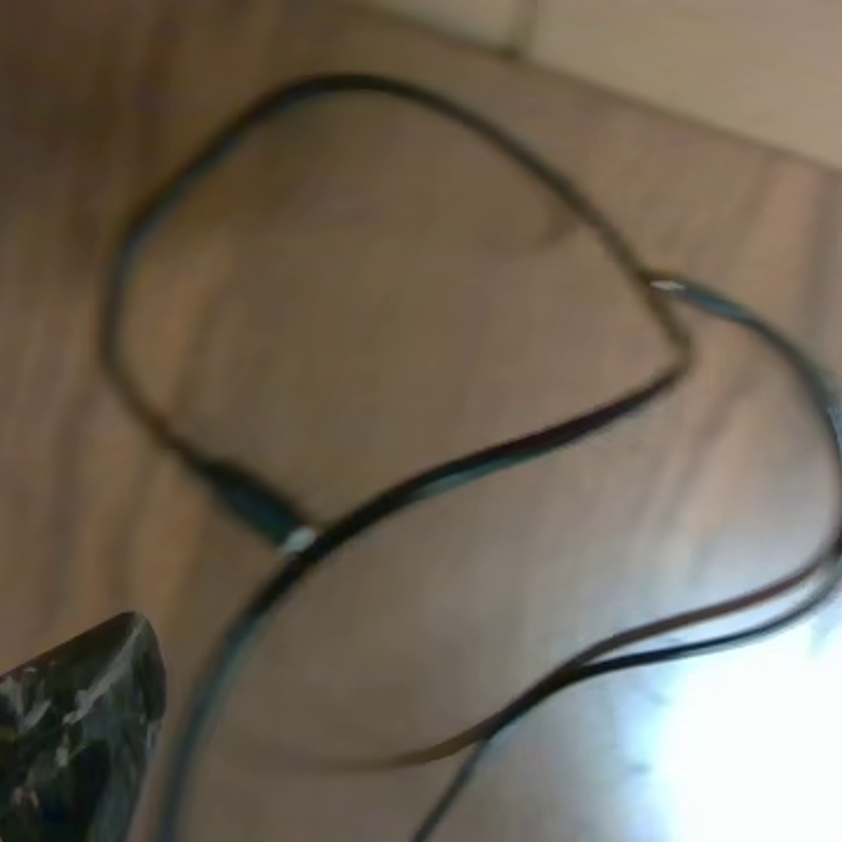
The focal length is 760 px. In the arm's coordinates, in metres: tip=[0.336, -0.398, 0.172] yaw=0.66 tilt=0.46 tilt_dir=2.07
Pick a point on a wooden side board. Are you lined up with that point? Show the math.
Wooden side board: pixel (1, 522)
Spot straight below the gripper: (492, 529)
Error right in the picture ≈ -0.167 m
Error up in the picture ≈ 0.002 m
Picture right, in the arm's axes = (cos(yaw), sin(yaw)) = (cos(0.66), sin(0.66)) = (0.790, 0.613)
Picture up, in the arm's axes = (-sin(yaw), cos(yaw)) = (-0.613, 0.790)
Move = error right * picture right + error up * picture up = -0.167 * (0.790, 0.613) + 0.002 * (-0.613, 0.790) = (-0.133, -0.101) m
Target = tip + move = (0.336, -0.398) + (-0.133, -0.101) = (0.203, -0.499) m
Distance to move = sqrt((-0.133)^2 + (-0.101)^2) = 0.167 m
Lined up (within 0.02 m)? 0.167 >= 0.02, so no
